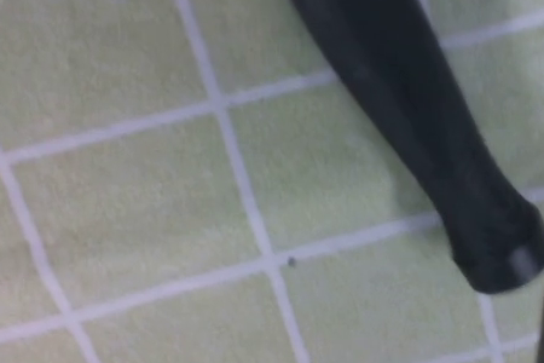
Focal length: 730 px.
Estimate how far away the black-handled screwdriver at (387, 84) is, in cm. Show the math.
Physical size ~ 2.0 cm
Endpoints: (357, 102), (442, 53)
Size in the image = sqrt((442 - 357)**2 + (102 - 53)**2) = 98 px
Depth = focal length * physical size / size in the image = 730 * 2.0 / 98 = 14.9 cm
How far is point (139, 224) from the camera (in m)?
0.175
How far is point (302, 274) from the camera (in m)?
0.183
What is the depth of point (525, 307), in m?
0.192
